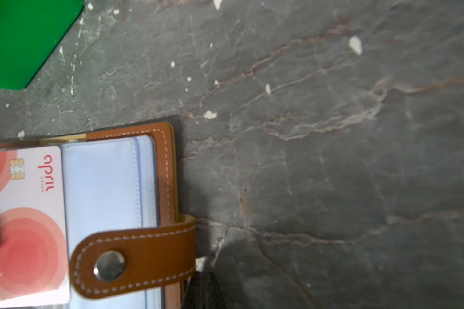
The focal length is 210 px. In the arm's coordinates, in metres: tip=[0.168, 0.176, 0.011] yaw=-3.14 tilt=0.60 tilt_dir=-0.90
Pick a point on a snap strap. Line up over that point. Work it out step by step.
Snap strap: pixel (133, 259)
Where the gripper would land: (205, 277)
Offset right in the image ~ -0.016 m
Offset up in the image ~ 0.018 m
Image right, in the arm's axes = (cos(yaw), sin(yaw)) = (cos(-3.14), sin(-3.14)) = (-1.000, -0.002)
Image up, in the arm's axes = (-sin(yaw), cos(yaw)) = (0.002, -1.000)
Move = offset right * image right + offset up * image up = -0.016 * (-1.000, -0.002) + 0.018 * (0.002, -1.000) = (0.016, -0.018) m
New position = tip + move = (0.168, 0.176) + (0.016, -0.018) = (0.184, 0.158) m
Length of the move = sqrt(0.016**2 + (-0.018)**2) = 0.024 m
Lined up before the move (within 0.02 m)? 0.024 >= 0.02, so no
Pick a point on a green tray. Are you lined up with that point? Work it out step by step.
Green tray: pixel (2, 43)
Where the gripper would land: (205, 277)
Offset right in the image ~ -0.107 m
Offset up in the image ~ 0.112 m
Image right, in the arm's axes = (cos(yaw), sin(yaw)) = (cos(-3.14), sin(-3.14)) = (-1.000, -0.002)
Image up, in the arm's axes = (-sin(yaw), cos(yaw)) = (0.002, -1.000)
Move = offset right * image right + offset up * image up = -0.107 * (-1.000, -0.002) + 0.112 * (0.002, -1.000) = (0.107, -0.112) m
New position = tip + move = (0.168, 0.176) + (0.107, -0.112) = (0.275, 0.064) m
Length of the move = sqrt(0.107**2 + (-0.112)**2) = 0.155 m
Lined up (within 0.02 m)? 0.155 >= 0.02, so no
